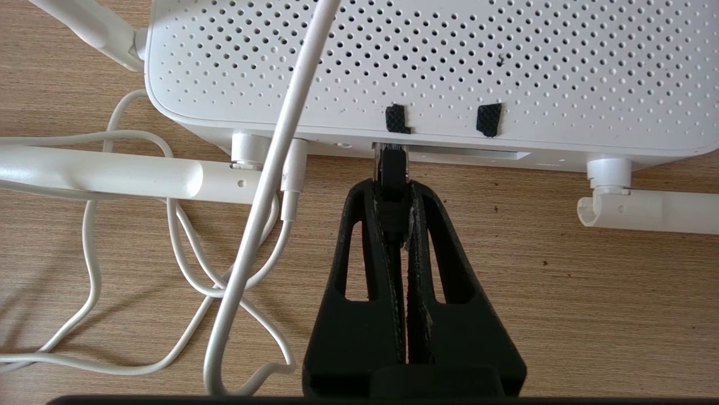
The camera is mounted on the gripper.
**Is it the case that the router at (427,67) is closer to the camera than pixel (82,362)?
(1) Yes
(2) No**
1

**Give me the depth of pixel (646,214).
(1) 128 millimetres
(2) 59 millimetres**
1

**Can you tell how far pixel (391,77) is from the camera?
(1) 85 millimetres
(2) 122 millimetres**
2

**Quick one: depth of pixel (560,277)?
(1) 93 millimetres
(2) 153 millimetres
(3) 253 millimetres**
2

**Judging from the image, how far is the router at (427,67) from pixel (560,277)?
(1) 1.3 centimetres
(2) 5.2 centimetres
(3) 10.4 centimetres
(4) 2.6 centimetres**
3

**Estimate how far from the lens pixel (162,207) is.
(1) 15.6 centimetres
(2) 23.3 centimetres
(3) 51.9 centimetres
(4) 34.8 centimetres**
1

